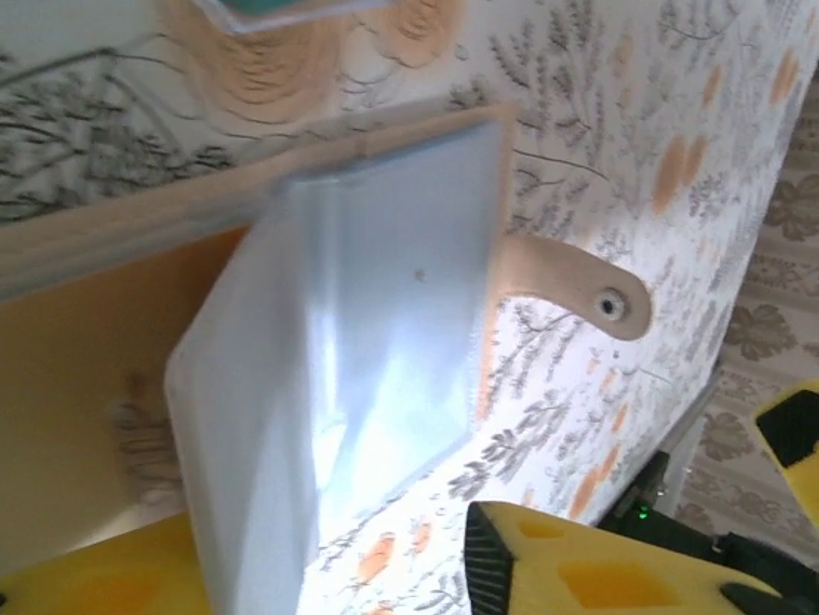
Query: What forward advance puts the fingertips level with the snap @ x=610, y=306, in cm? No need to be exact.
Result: About 8 cm.
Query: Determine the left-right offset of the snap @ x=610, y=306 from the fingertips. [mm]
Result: Right by 73 mm.
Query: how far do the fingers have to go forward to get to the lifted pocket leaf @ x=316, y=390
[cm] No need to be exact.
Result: About 4 cm.
